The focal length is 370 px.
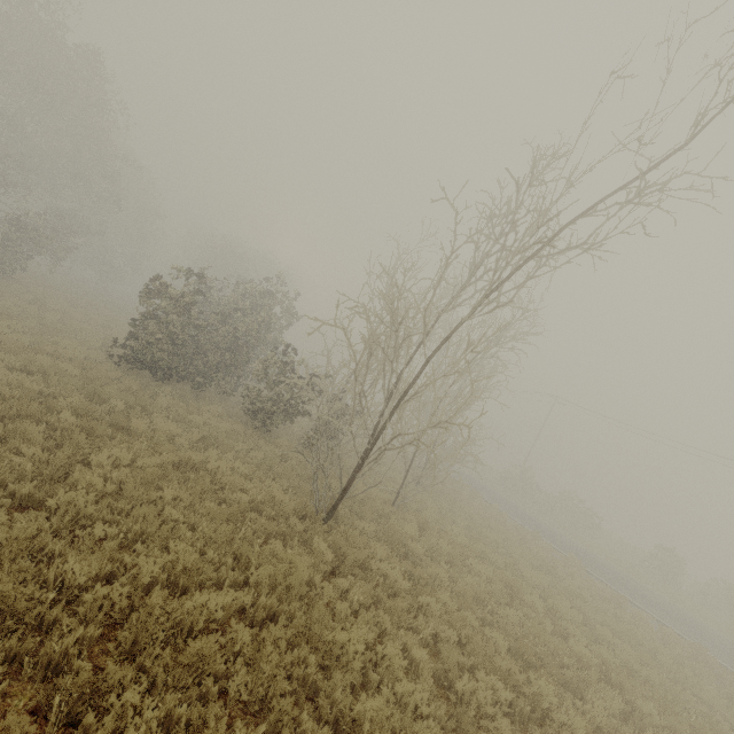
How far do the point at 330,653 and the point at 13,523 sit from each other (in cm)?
486

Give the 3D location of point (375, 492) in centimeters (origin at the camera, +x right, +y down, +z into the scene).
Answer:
(34, 496, 1451)

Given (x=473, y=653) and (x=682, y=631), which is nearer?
(x=473, y=653)

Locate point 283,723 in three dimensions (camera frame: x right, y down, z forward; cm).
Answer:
(-93, 396, 409)

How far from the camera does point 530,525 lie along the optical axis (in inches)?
966

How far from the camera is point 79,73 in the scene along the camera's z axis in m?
24.1

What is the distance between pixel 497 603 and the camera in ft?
33.4

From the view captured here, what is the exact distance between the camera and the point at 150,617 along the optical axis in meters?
4.34

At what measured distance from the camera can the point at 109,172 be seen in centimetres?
2838

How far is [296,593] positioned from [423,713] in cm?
245

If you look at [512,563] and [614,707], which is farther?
[512,563]

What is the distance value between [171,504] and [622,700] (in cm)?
1068

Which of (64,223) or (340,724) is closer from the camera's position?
(340,724)

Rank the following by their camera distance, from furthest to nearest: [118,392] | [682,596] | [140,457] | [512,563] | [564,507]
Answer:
[564,507] > [682,596] > [512,563] > [118,392] > [140,457]

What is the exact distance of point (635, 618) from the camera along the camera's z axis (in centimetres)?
1443

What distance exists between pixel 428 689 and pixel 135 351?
47.3 ft

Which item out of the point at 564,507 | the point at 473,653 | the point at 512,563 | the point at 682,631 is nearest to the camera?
the point at 473,653

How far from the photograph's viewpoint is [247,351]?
56.3ft

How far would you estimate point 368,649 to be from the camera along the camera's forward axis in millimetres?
6012
